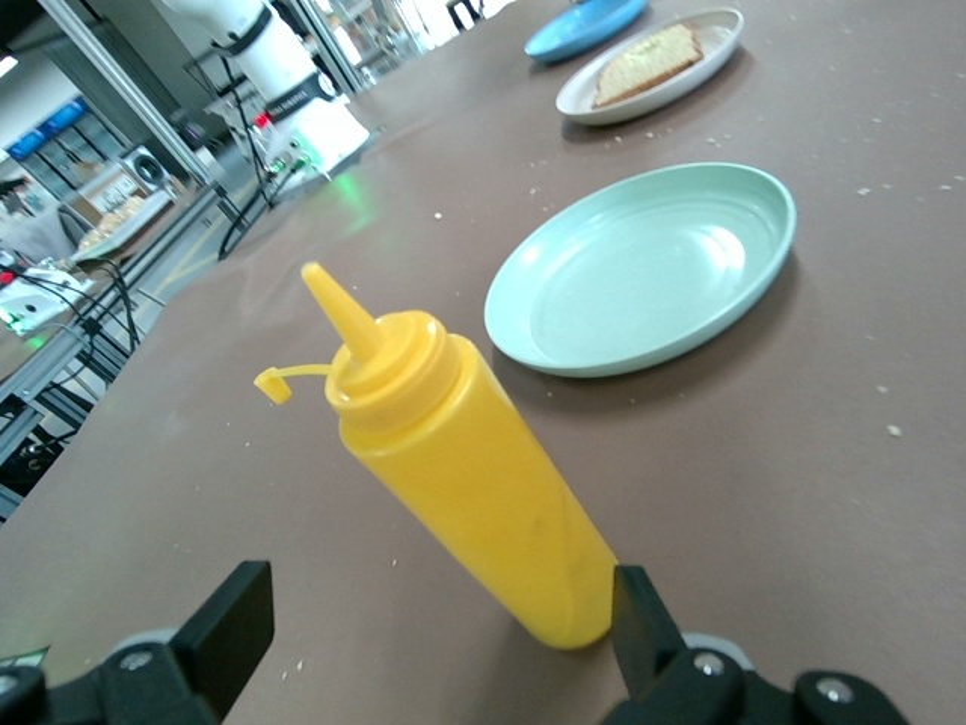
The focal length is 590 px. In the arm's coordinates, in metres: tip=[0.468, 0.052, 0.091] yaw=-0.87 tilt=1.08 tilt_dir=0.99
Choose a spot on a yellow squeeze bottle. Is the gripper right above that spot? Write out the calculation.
Yellow squeeze bottle: at (453, 453)
Spot straight below the gripper: (584, 702)
Error right in the image: about 0.014 m (measured in the arm's xy plane; from this camera angle, the point appears left of the landing spot)
Error up in the image: about 0.022 m
Image right, in the arm's axes = (cos(yaw), sin(yaw)) = (cos(-0.87), sin(-0.87)) = (0.645, -0.764)
Image up, in the arm's axes = (-sin(yaw), cos(yaw)) = (0.764, 0.645)
Move = error right * image right + error up * image up = 0.014 * (0.645, -0.764) + 0.022 * (0.764, 0.645) = (0.026, 0.003) m
New position = tip + move = (0.468, 0.052) + (0.026, 0.003) = (0.494, 0.055) m
Distance to move = sqrt(0.026^2 + 0.003^2) = 0.026 m
Lined up (within 0.02 m)? 0.026 >= 0.02, so no
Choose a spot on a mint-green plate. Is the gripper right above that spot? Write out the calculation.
Mint-green plate: at (651, 265)
Spot straight below the gripper: (584, 702)
Error right in the image: about 0.088 m
Error up in the image: about 0.252 m
Image right, in the arm's axes = (cos(yaw), sin(yaw)) = (cos(-0.87), sin(-0.87)) = (0.645, -0.764)
Image up, in the arm's axes = (-sin(yaw), cos(yaw)) = (0.764, 0.645)
Move = error right * image right + error up * image up = 0.088 * (0.645, -0.764) + 0.252 * (0.764, 0.645) = (0.249, 0.095) m
New position = tip + move = (0.468, 0.052) + (0.249, 0.095) = (0.717, 0.147) m
Distance to move = sqrt(0.249^2 + 0.095^2) = 0.267 m
Lined up (within 0.02 m)? 0.267 >= 0.02, so no
